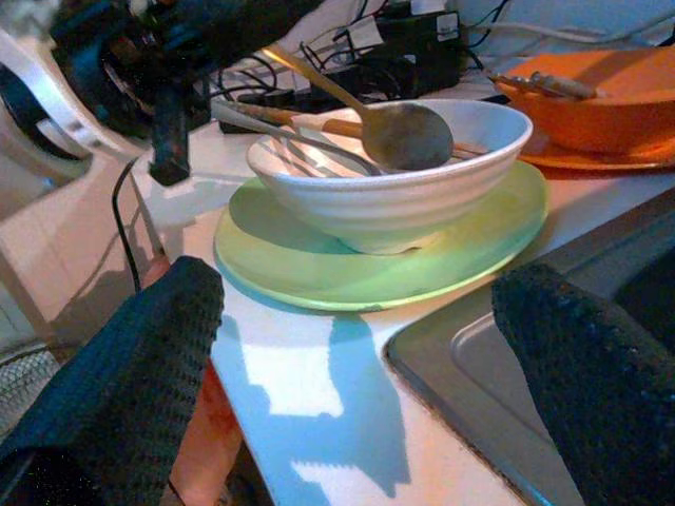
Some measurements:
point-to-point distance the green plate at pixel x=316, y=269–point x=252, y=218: 9 centimetres.
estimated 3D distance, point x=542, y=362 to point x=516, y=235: 16 centimetres.
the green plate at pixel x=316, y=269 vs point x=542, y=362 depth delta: 16 centimetres.
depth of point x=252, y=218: 30 centimetres.
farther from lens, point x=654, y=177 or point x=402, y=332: Point x=654, y=177.
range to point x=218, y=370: 20 centimetres.
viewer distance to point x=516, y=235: 23 centimetres.
